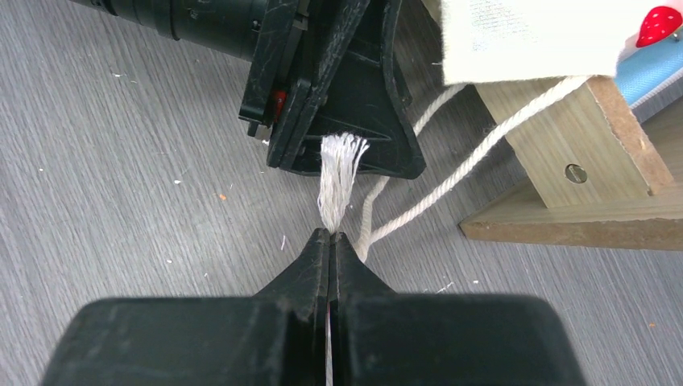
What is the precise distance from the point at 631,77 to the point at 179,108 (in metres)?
0.24

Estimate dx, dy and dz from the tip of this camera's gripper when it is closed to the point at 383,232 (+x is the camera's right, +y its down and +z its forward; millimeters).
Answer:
(34, 5, 82)

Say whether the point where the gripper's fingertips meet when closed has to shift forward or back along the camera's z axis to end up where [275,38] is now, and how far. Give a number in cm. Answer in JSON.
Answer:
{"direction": "back", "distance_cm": 2.4}

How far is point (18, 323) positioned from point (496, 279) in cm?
30.0

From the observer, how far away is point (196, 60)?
0.23 m

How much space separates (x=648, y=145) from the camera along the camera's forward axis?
5.34 inches

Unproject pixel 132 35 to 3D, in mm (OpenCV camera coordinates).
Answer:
(-132, -104, 222)

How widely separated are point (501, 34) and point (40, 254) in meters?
0.27

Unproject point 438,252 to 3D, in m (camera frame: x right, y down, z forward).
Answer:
(0.070, 0.038, 0.241)

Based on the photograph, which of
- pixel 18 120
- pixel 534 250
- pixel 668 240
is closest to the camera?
pixel 668 240

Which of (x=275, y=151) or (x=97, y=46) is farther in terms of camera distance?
(x=97, y=46)

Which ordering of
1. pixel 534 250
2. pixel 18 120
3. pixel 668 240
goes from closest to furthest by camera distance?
pixel 668 240
pixel 18 120
pixel 534 250

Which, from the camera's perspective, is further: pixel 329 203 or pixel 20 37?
pixel 20 37

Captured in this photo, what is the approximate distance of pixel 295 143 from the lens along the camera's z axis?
5.79 inches

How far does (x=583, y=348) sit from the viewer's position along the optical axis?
25.2 cm

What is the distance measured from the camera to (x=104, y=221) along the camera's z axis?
0.21 metres

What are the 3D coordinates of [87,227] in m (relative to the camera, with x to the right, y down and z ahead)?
(-0.151, 0.019, 0.208)

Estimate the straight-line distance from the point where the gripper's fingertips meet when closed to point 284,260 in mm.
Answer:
84

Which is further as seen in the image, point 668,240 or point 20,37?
point 20,37

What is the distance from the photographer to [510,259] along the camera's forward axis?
249 millimetres

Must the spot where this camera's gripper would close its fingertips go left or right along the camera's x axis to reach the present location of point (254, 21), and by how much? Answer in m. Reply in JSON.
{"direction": "left", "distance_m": 0.028}

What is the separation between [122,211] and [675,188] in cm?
27.2

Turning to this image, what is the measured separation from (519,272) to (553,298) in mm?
33

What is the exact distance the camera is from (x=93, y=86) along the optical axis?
215mm

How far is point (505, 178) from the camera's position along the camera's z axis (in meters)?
0.25

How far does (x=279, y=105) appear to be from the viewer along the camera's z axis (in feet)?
0.49

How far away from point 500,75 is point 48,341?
10.83 inches
